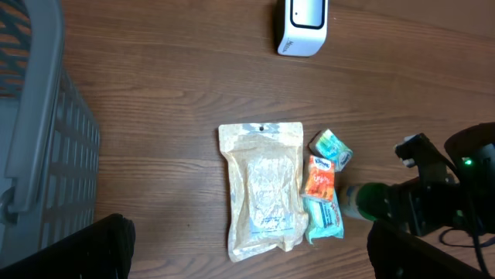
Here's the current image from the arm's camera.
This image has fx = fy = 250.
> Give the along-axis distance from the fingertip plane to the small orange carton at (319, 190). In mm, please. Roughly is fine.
284 mm
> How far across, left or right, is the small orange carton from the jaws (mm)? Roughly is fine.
123 mm to the right
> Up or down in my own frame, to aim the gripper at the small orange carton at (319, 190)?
down
